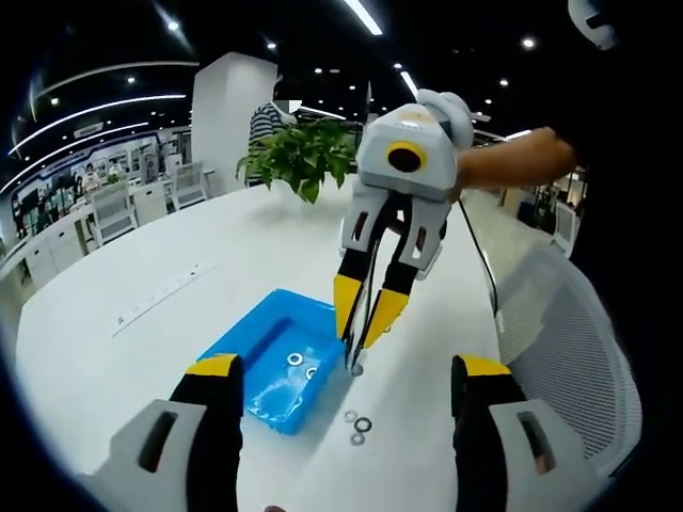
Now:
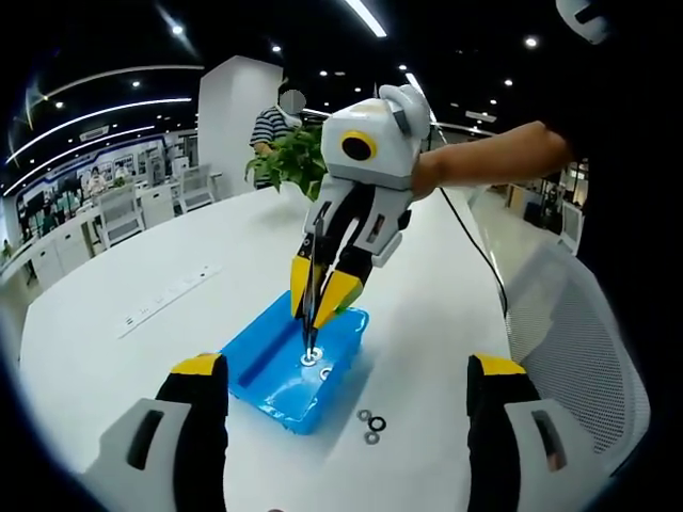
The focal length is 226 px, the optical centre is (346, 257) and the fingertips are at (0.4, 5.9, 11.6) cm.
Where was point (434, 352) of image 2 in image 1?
[421, 353]
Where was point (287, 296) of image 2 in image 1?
[276, 293]
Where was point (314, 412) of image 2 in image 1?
[298, 412]
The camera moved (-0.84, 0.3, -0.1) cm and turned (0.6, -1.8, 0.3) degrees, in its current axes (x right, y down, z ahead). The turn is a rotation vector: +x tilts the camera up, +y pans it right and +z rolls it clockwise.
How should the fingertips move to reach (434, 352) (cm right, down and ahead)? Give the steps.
Match in image 1: (421, 353)
Lens distortion: too large to triangulate
Estimated depth ≈ 27.7 cm
Right of the camera ≈ 12.3 cm
Down from the camera ≈ 13.2 cm
From the fingertips = (right, down, depth) - fingertips = (12.3, 13.2, 27.7) - (0.4, 5.9, 11.6) = (11.9, 7.3, 16.1) cm
Between the fingers? no
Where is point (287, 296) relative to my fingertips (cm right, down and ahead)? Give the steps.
Match in image 1: (276, 293)
Lens distortion: small
Corrected for the turn = (276, 293) rotated by (-0.6, 1.8, -0.3) degrees = (284, 295)
Shift in x = 284 - 287 = -3 px, too small to triangulate
Estimated depth ≈ 30.4 cm
Right of the camera ≈ -8.2 cm
Down from the camera ≈ 5.4 cm
From the fingertips = (right, down, depth) - fingertips = (-8.2, 5.4, 30.4) - (0.4, 5.9, 11.6) = (-8.6, -0.5, 18.8) cm
Between the fingers? no
